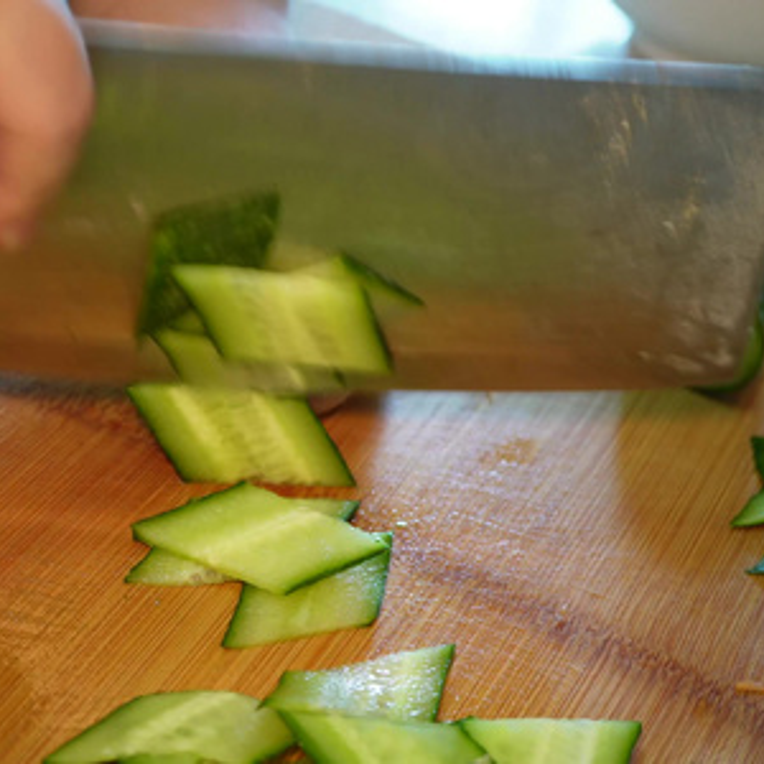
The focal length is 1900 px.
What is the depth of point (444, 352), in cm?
44.9
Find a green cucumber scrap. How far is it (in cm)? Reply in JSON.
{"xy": [258, 538], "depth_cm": 42.7}
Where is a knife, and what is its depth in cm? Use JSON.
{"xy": [411, 199], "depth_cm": 42.9}
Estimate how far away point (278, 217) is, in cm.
42.9
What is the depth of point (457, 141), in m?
0.423
